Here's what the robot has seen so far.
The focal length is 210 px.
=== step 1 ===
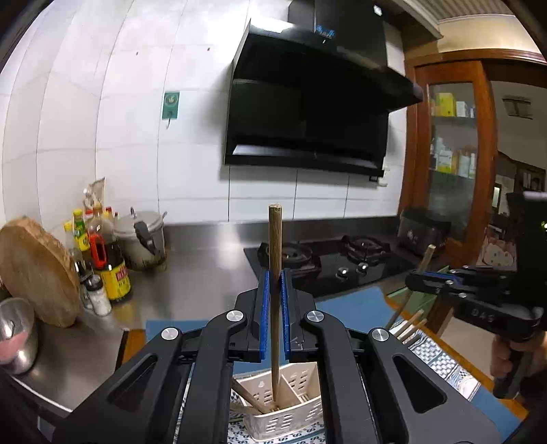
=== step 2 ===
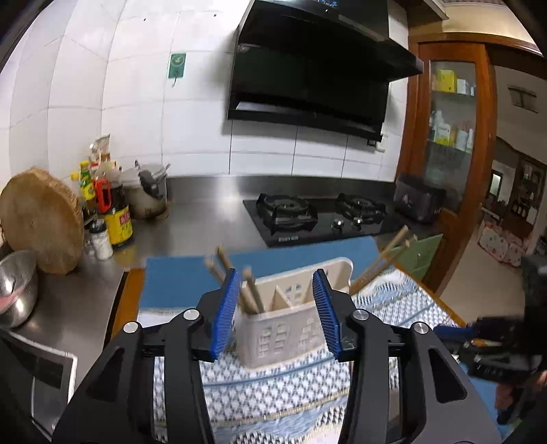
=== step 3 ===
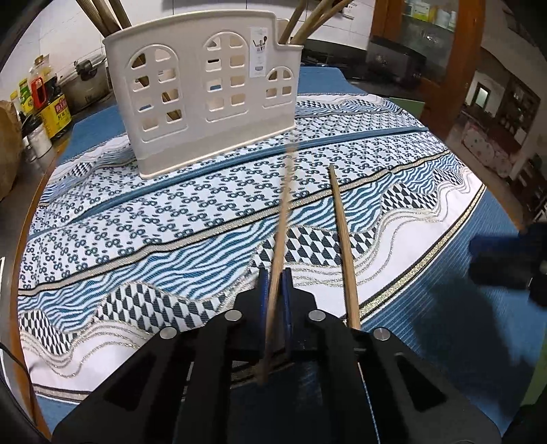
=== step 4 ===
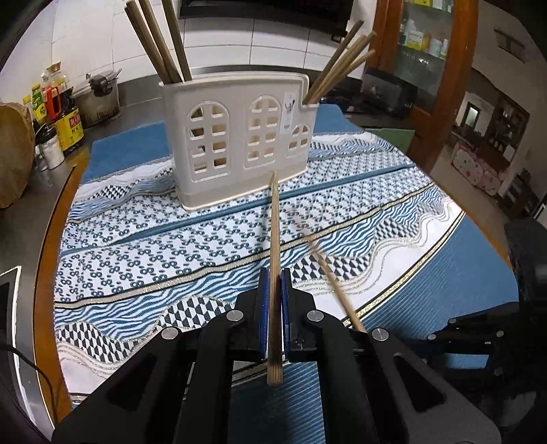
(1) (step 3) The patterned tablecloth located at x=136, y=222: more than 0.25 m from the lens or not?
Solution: No.
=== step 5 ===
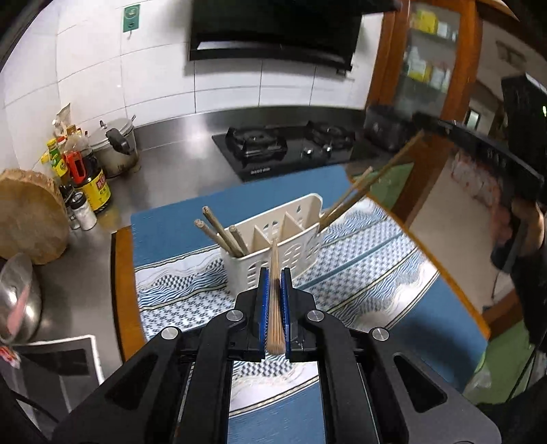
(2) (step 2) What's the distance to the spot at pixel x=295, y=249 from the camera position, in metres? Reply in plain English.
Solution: The range from the camera to the spot at pixel x=295, y=249 is 0.58 m.
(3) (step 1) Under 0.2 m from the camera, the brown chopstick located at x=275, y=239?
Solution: Yes.
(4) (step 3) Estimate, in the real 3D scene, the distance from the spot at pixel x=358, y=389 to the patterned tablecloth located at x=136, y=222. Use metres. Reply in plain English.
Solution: The direct distance between the spot at pixel x=358, y=389 and the patterned tablecloth located at x=136, y=222 works out to 0.18 m.
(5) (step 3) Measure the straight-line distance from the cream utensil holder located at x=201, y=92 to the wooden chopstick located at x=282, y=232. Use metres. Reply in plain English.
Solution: Straight-line distance, the cream utensil holder located at x=201, y=92 to the wooden chopstick located at x=282, y=232: 0.14 m.
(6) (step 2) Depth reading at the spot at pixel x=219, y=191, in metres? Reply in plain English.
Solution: Measured from the camera, the spot at pixel x=219, y=191 is 0.98 m away.
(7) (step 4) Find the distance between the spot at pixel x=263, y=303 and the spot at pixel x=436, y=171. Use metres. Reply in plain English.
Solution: As the crow flies, the spot at pixel x=263, y=303 to the spot at pixel x=436, y=171 is 3.39 m.
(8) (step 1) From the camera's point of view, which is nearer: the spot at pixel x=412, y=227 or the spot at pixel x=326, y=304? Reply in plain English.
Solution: In the depth comparison of the spot at pixel x=412, y=227 and the spot at pixel x=326, y=304, the closer one is the spot at pixel x=326, y=304.
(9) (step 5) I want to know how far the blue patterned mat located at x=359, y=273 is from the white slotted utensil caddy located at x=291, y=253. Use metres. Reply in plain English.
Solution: Between the blue patterned mat located at x=359, y=273 and the white slotted utensil caddy located at x=291, y=253, the distance is 0.20 m.
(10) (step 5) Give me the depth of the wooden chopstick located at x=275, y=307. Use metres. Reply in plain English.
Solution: The wooden chopstick located at x=275, y=307 sits 0.09 m from the camera.
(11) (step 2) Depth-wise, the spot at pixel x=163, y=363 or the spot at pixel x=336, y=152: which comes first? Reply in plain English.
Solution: The nearer to the camera, of the spot at pixel x=163, y=363 and the spot at pixel x=336, y=152, is the spot at pixel x=163, y=363.
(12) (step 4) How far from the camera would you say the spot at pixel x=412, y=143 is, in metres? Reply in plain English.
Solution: The spot at pixel x=412, y=143 appears at a camera distance of 1.04 m.
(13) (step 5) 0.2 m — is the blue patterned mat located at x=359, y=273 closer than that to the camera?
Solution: No.
